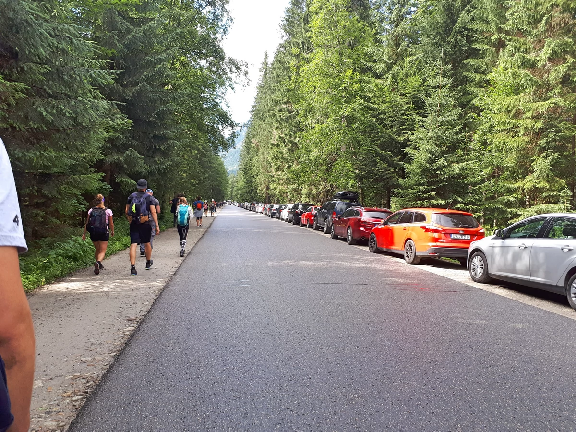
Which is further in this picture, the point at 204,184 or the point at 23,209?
the point at 204,184

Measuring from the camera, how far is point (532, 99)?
16594 millimetres

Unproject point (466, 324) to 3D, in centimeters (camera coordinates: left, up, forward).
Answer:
(-236, -144, 538)

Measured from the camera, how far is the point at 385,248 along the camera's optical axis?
13.4m

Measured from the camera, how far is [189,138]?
75.0ft

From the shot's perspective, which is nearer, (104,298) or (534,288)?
(104,298)

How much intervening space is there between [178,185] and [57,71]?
14782 millimetres

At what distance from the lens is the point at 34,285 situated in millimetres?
7035

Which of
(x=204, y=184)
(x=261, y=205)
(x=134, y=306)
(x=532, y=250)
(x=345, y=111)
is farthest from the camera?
(x=261, y=205)

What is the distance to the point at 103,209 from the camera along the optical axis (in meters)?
8.79

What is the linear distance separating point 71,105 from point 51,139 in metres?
0.83

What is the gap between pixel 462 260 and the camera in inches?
456

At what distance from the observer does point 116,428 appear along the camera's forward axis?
2.68m

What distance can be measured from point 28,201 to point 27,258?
1.16 m

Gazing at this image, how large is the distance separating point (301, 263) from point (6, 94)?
7269 millimetres

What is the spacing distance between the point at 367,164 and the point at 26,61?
53.3 ft

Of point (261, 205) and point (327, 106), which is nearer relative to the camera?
point (327, 106)

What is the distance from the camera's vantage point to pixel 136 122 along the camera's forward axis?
16766 millimetres

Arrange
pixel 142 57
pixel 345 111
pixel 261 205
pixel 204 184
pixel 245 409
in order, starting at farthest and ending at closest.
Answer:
pixel 261 205 → pixel 204 184 → pixel 345 111 → pixel 142 57 → pixel 245 409

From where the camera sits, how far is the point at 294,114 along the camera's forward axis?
4159 cm

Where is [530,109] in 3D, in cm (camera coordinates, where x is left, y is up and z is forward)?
(-959, 423, 1609)

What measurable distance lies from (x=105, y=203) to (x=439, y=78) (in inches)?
624

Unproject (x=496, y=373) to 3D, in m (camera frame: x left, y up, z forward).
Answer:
(-1.90, -1.44, 3.72)
